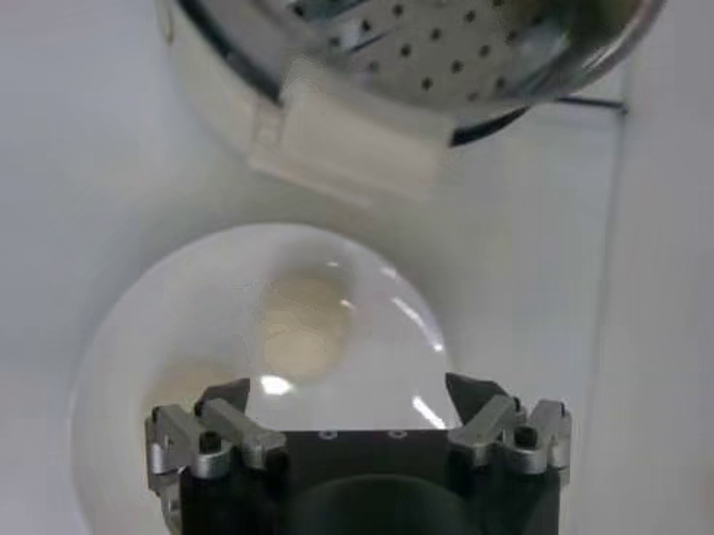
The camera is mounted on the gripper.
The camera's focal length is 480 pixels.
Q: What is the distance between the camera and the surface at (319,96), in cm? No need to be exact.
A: 21
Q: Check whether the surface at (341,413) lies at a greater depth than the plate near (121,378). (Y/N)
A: Y
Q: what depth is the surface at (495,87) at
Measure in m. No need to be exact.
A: 0.31
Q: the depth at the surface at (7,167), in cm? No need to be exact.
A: 34
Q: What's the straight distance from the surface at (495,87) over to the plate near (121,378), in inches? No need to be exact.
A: 13
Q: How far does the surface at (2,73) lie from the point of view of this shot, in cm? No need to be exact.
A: 34
